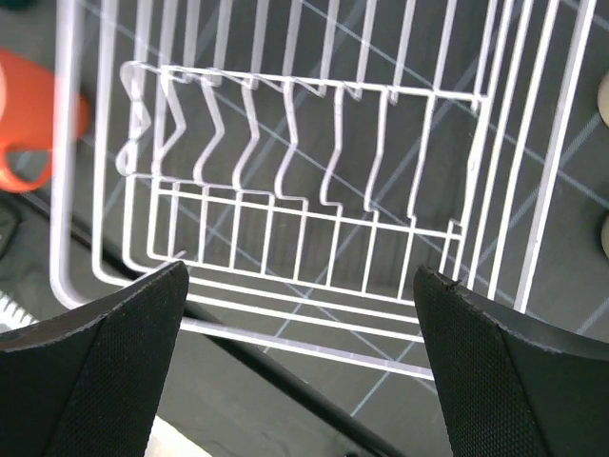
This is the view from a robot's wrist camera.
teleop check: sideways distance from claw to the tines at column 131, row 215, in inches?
Left by 6.8 in.
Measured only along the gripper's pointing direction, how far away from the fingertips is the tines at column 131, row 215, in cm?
16.4 cm.
